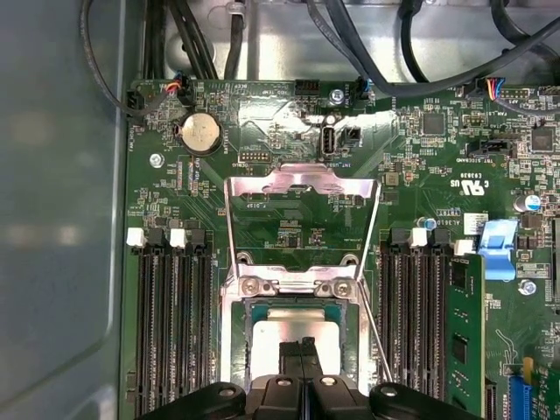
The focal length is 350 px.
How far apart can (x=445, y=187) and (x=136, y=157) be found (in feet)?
0.537

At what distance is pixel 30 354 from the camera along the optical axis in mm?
118

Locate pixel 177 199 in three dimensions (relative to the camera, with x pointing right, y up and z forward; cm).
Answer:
(-5.3, 0.7, 18.2)

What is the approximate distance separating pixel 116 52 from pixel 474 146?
0.191 meters

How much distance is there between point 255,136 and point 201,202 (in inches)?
1.76

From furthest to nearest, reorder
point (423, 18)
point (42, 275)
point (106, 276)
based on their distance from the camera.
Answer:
1. point (423, 18)
2. point (106, 276)
3. point (42, 275)

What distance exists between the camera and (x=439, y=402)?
9.3cm

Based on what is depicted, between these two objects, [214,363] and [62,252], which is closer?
[62,252]

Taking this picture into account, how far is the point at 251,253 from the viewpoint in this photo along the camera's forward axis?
0.181 metres

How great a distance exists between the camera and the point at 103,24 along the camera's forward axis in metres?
0.161

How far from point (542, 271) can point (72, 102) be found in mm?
238

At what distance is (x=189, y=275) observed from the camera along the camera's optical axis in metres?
0.177

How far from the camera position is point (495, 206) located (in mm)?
181

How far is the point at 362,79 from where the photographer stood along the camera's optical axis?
16.6cm

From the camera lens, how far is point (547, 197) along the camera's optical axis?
0.181 m

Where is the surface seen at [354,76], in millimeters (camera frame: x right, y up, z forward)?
(44, 79, 199)

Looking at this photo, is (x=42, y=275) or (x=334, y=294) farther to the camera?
(x=334, y=294)

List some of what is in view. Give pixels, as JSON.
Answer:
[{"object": "cover", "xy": [303, 180]}]
